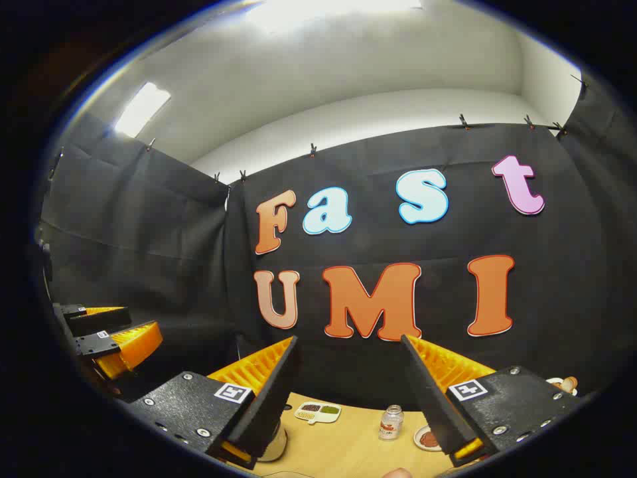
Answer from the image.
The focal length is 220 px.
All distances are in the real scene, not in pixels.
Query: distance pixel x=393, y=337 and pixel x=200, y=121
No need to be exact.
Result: about 252 centimetres
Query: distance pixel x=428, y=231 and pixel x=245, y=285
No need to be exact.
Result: about 86 centimetres
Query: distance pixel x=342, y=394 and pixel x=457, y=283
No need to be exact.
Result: about 66 centimetres
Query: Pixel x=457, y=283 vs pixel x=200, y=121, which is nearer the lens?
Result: pixel x=457, y=283
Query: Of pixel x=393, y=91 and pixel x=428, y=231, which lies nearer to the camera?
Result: pixel x=428, y=231
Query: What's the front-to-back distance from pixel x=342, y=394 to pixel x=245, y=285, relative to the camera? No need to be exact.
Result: about 36 centimetres
